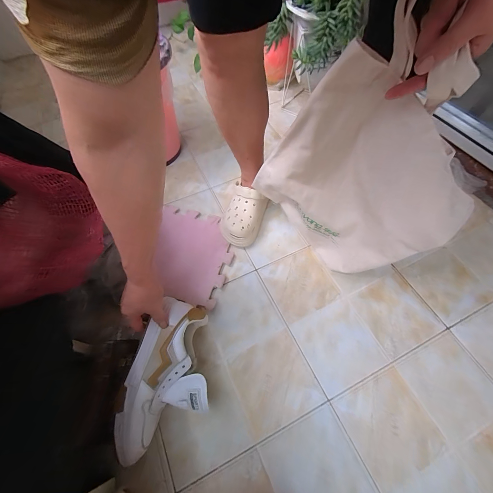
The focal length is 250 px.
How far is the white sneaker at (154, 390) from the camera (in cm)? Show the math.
Edges: (172, 298), (127, 467)
True span across the view ≈ 30.5 cm
Span in pixels = sqrt((172 - 127)^2 + (467 - 298)^2) = 175 px
Depth = focal length * true span / span in pixels = 250 * 30.5 / 175 = 43.6 cm
